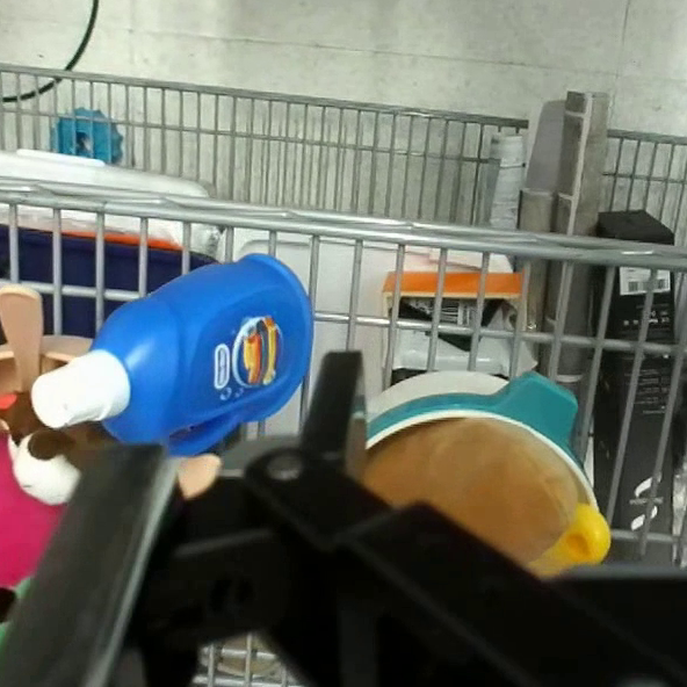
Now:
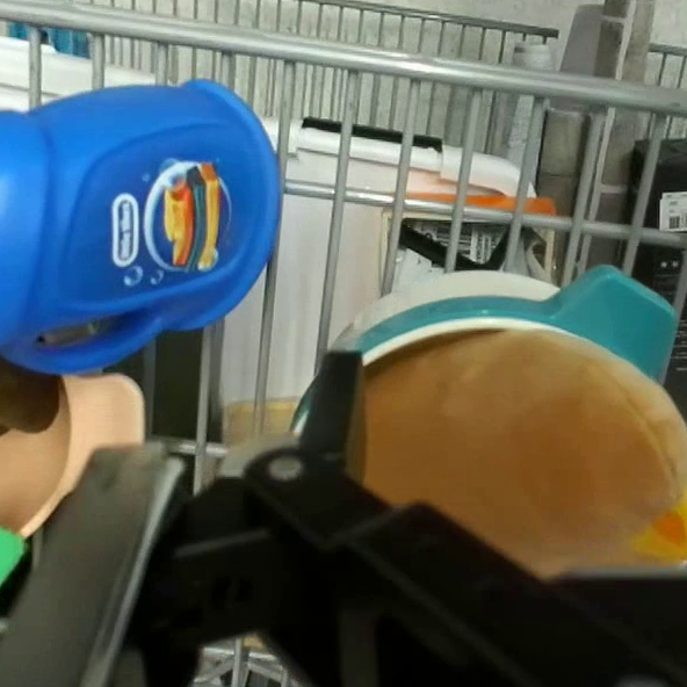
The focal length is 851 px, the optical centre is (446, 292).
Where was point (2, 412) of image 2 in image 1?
hidden
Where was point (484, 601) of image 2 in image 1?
on the gripper
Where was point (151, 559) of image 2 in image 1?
on the gripper
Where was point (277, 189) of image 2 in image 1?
[311, 325]
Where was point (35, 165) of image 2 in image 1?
[172, 334]
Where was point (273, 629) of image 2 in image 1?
on the gripper
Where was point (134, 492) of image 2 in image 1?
on the gripper
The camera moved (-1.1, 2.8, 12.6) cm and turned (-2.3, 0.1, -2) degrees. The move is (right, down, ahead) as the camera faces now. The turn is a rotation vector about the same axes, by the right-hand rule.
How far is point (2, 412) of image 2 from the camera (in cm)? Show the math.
Same point in image 1: hidden, so can't triangulate
Depth ~ 24.1 cm
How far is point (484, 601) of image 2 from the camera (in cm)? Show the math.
Same point in image 1: it moves with the camera, so can't triangulate
Depth ~ 8.3 cm
